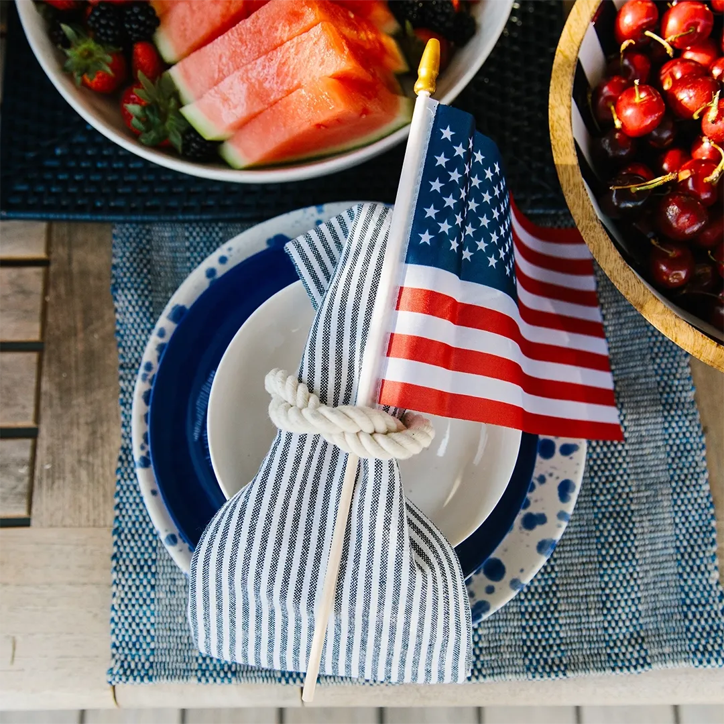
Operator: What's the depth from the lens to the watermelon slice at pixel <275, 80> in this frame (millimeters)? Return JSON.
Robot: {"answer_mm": 616}
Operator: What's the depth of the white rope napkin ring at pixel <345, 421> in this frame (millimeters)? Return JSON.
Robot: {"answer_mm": 531}
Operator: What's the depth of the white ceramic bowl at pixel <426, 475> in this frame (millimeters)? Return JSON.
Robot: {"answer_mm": 637}
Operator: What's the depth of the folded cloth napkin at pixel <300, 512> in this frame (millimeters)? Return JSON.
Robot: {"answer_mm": 562}
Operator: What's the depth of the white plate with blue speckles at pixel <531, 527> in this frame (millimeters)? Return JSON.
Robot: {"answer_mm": 640}
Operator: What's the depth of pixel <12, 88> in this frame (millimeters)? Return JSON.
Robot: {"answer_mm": 682}
